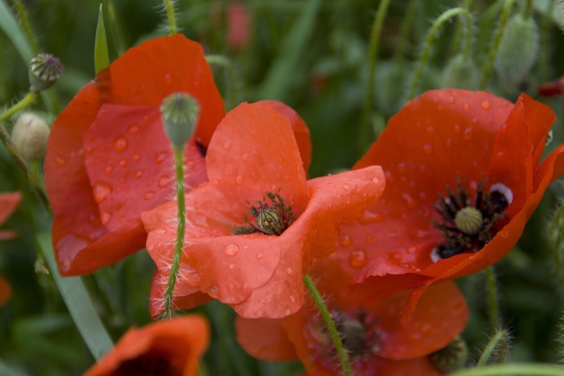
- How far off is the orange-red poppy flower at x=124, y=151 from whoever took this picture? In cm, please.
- 30.7 cm
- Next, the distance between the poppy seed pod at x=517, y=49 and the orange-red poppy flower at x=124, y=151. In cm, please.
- 12.9 cm
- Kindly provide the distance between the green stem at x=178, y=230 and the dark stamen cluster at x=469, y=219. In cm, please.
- 9.9 cm
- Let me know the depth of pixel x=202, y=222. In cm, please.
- 28.5 cm
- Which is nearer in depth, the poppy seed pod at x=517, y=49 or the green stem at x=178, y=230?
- The green stem
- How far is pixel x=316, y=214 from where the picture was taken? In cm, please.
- 26.1 cm
